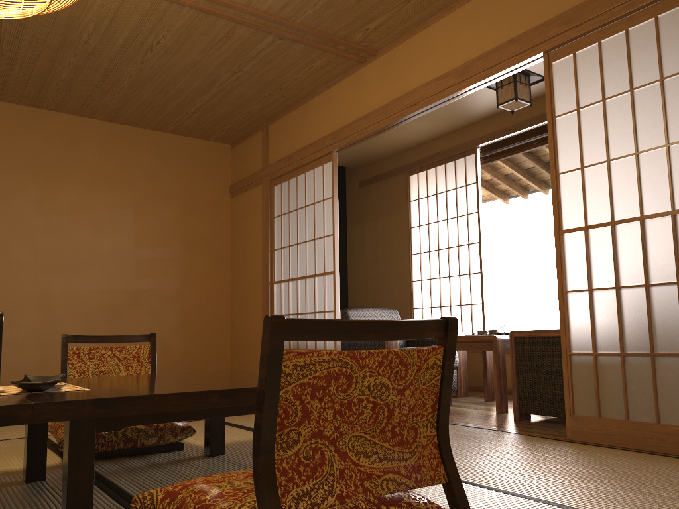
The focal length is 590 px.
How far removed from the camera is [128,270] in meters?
5.34

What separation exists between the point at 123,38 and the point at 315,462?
12.0 feet

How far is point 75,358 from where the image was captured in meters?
3.03

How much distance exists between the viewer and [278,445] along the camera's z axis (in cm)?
108

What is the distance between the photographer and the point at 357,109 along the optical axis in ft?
14.1

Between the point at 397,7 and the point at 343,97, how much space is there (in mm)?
973

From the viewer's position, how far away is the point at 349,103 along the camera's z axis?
4399mm

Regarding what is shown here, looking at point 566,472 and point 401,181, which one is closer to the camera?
point 566,472

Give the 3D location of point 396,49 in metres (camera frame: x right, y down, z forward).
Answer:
(0.39, -1.47, 3.98)

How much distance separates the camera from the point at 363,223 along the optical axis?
6.95m

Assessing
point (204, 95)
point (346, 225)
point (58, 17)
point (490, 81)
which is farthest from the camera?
point (346, 225)

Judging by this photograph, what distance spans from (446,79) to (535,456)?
223 cm

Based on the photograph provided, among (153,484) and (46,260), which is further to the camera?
(46,260)

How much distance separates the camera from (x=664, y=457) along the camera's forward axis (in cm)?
237

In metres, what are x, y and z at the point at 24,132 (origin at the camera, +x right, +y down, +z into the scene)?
(-2.66, -1.13, 4.95)

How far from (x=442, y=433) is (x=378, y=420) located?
0.67 feet

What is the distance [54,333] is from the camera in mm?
4918

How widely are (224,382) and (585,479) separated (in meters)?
1.29

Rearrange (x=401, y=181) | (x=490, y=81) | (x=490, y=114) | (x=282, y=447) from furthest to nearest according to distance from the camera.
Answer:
(x=401, y=181)
(x=490, y=114)
(x=490, y=81)
(x=282, y=447)

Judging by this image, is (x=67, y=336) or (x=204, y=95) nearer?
(x=67, y=336)

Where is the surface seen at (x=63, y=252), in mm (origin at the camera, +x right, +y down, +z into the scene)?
(-2358, -121, 5033)

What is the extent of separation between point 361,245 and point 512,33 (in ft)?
13.0

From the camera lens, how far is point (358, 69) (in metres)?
4.32
